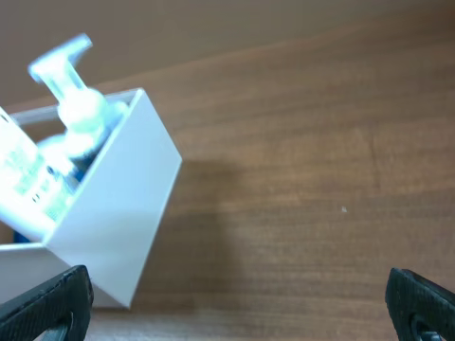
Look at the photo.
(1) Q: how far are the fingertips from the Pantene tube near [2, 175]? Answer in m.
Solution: Close to 0.199 metres.
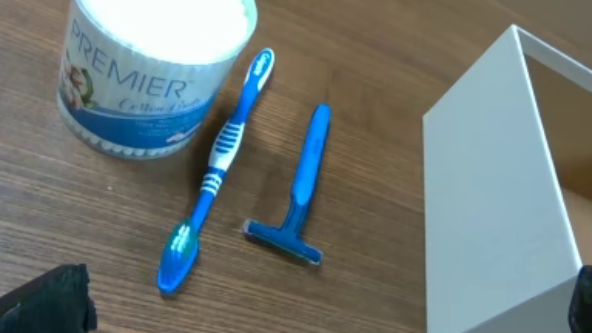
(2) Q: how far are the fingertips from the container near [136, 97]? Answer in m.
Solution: Close to 0.154 metres.
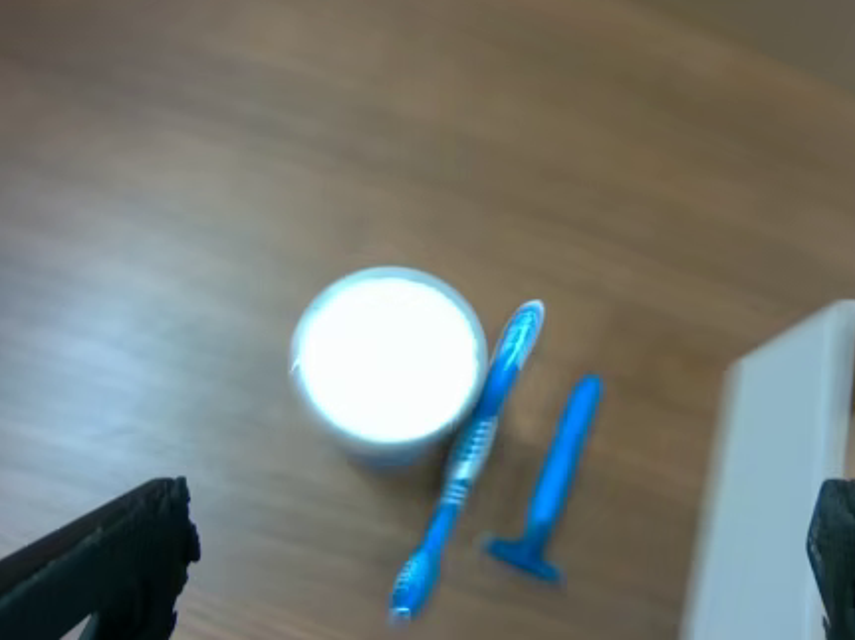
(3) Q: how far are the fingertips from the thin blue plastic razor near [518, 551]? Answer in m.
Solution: Close to 0.257 metres.
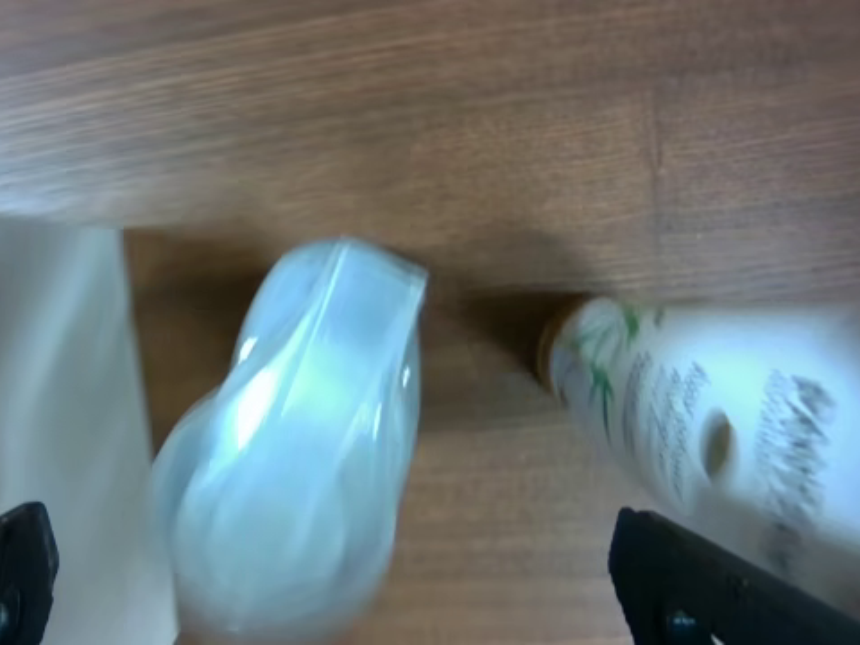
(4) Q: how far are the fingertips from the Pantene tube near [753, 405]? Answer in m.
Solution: Close to 0.076 metres.
